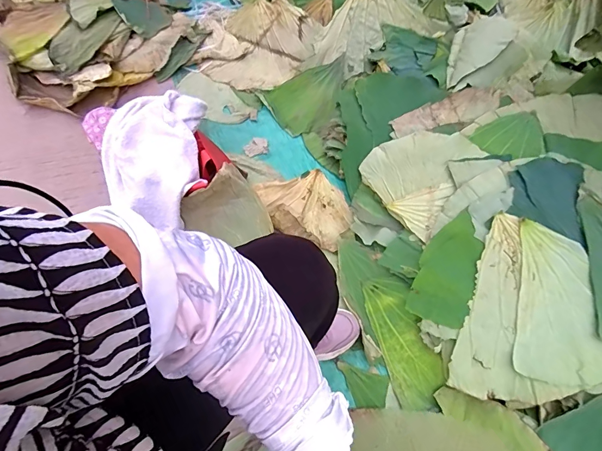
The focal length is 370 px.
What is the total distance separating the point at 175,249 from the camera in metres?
0.243

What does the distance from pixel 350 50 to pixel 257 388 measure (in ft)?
3.222

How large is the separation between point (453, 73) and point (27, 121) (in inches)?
44.40

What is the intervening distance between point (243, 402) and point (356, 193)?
66.0cm

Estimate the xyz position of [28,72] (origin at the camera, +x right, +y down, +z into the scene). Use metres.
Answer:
(-0.733, -0.411, 1.006)

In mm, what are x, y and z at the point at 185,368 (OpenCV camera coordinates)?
(-83, 103, 270)

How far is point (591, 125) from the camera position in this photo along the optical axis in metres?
0.811

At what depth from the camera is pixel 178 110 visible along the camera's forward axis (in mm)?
668

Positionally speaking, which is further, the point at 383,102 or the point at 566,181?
the point at 383,102

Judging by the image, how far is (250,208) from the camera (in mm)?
752

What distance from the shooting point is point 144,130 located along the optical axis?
0.655 metres

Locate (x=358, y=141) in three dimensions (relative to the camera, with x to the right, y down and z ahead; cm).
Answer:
(13.6, -19.8, 88.4)

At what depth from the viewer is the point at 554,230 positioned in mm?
713

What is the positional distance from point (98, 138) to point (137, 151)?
0.308 feet

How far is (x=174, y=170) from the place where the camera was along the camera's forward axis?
0.652 meters

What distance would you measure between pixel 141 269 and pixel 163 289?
0.65 inches

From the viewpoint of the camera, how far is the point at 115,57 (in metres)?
1.046

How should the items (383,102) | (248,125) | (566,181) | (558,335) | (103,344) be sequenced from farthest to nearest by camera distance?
(248,125), (383,102), (566,181), (558,335), (103,344)

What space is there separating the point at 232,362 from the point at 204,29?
3.702 feet

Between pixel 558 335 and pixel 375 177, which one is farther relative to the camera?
pixel 375 177

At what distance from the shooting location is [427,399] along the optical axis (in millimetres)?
681

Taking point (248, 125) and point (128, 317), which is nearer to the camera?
point (128, 317)

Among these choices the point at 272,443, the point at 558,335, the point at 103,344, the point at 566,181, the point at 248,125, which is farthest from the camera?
the point at 248,125
